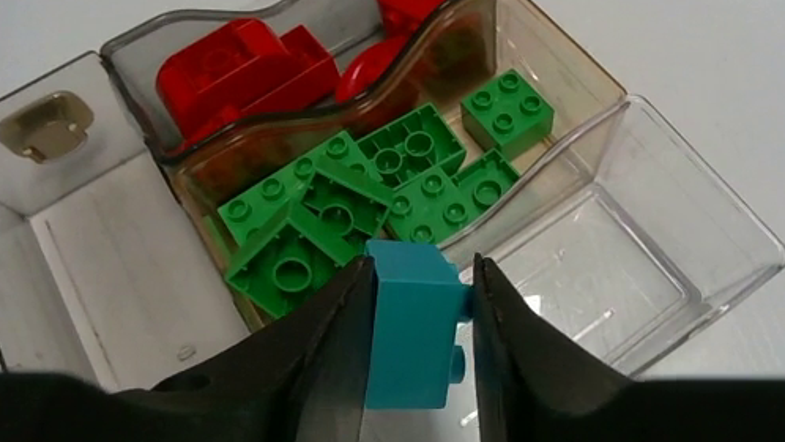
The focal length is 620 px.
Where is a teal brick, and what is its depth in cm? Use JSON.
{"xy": [410, 303], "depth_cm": 13.5}
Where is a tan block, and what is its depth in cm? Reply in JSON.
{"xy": [44, 125], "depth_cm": 27.0}
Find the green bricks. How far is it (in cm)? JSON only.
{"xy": [363, 202], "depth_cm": 23.0}
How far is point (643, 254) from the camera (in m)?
0.273
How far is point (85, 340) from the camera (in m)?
0.271
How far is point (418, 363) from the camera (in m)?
0.138
